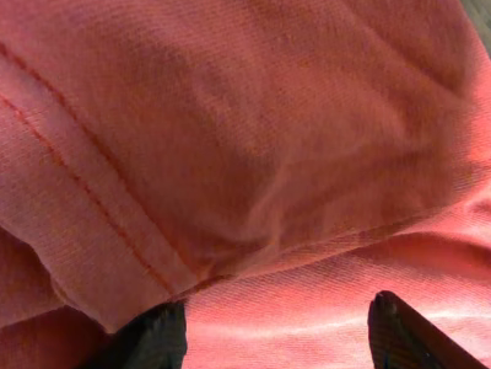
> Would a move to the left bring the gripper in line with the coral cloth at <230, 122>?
yes
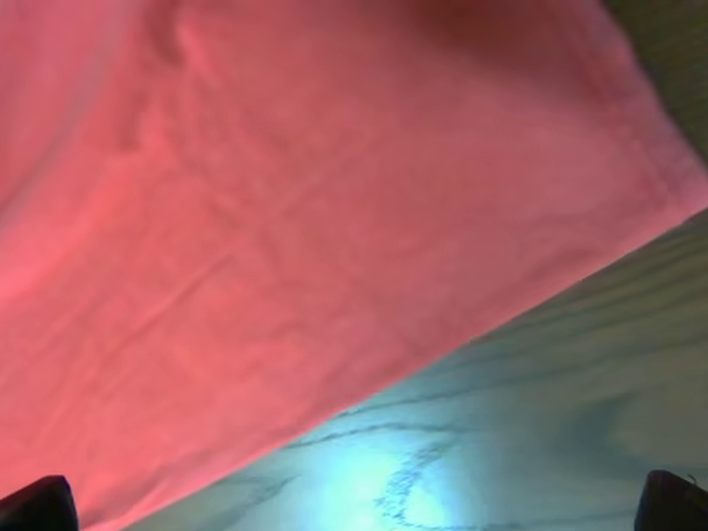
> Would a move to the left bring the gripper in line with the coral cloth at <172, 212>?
yes
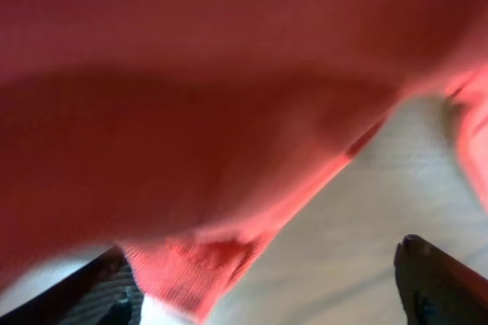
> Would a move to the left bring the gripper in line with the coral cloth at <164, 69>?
yes
